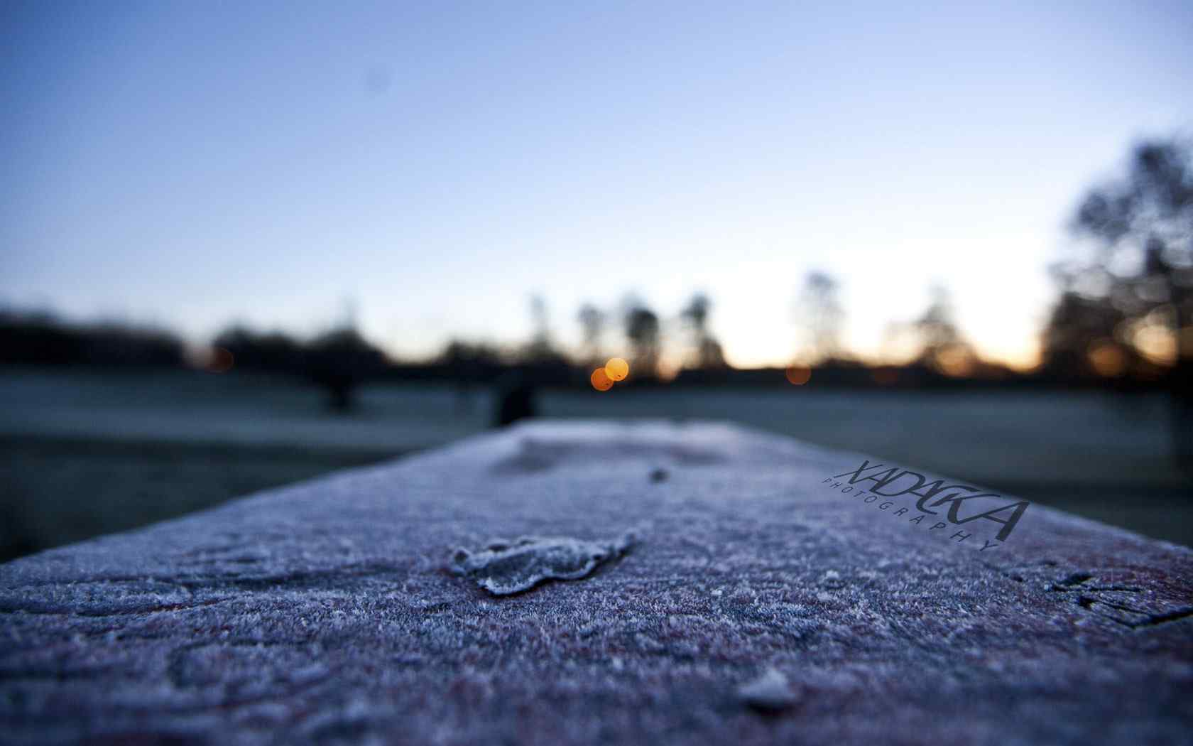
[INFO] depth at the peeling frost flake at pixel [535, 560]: 15 cm
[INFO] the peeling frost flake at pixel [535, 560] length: 4 cm
